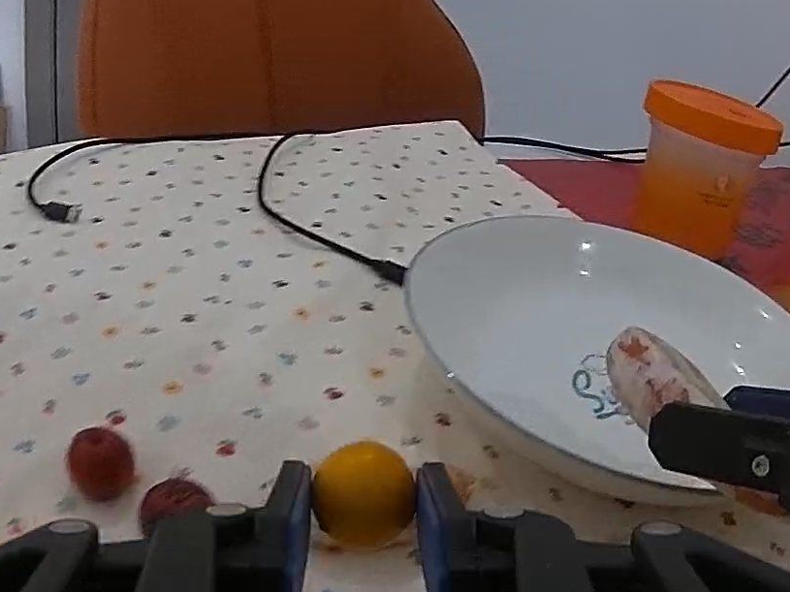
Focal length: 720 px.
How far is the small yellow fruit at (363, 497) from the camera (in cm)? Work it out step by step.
Actual size: about 2.1 cm
Edge pixels: (363, 441), (363, 547)
Apparent size = 547 - 441 = 106 px
Distance = focal length * actual size / apparent size = 720 * 2.1 / 106 = 14.3 cm
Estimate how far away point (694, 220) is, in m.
0.462
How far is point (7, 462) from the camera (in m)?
0.237
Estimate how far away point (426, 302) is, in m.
0.305
